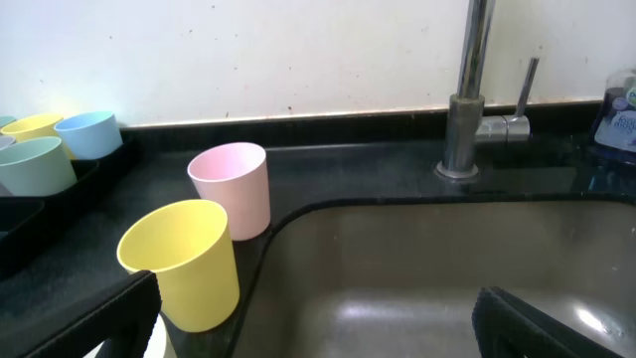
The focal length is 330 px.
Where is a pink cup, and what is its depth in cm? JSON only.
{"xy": [232, 187], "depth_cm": 28.6}
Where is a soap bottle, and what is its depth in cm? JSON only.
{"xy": [615, 113], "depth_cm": 36.7}
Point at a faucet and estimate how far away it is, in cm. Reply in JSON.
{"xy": [467, 99], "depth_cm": 35.1}
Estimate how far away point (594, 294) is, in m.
0.30
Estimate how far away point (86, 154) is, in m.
0.43
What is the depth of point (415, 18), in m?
0.41
